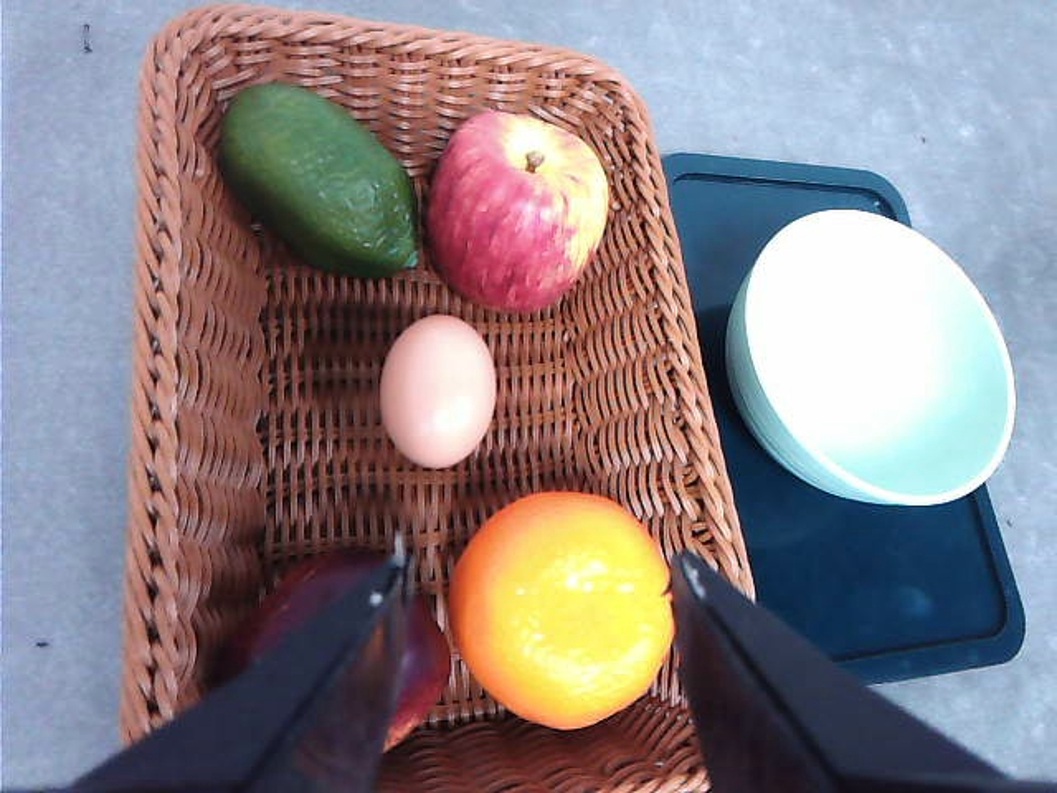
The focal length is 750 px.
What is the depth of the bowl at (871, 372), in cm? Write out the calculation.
True size ≈ 14.2 cm
Edge pixels: (739, 295), (1012, 431)
Apparent size = √((1012 − 739)² + (431 − 295)²) = 305 px
Distance from the camera = focal length × true size / apparent size = 750 × 14.2 / 305 = 34.9 cm
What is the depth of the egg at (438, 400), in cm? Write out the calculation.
True size ≈ 5.8 cm
Edge pixels: (438, 314), (438, 466)
Apparent size = 466 − 314 = 152 px
Distance from the camera = focal length × true size / apparent size = 750 × 5.8 / 152 = 28.6 cm
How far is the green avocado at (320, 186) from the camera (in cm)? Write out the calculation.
True size ≈ 5.2 cm
Edge pixels: (278, 234), (369, 132)
Apparent size = √((369 − 278)² + (234 − 132)²) = 137 px
Distance from the camera = focal length × true size / apparent size = 750 × 5.2 / 137 = 28.5 cm
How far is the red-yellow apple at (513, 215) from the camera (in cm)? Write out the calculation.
True size ≈ 7.5 cm
Edge pixels: (479, 302), (550, 124)
Apparent size = √((550 − 479)² + (302 − 124)²) = 192 px
Distance from the camera = focal length × true size / apparent size = 750 × 7.5 / 192 = 29.3 cm
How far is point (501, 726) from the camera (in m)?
0.27
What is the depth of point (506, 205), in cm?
27.1
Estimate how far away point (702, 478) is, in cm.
27.9
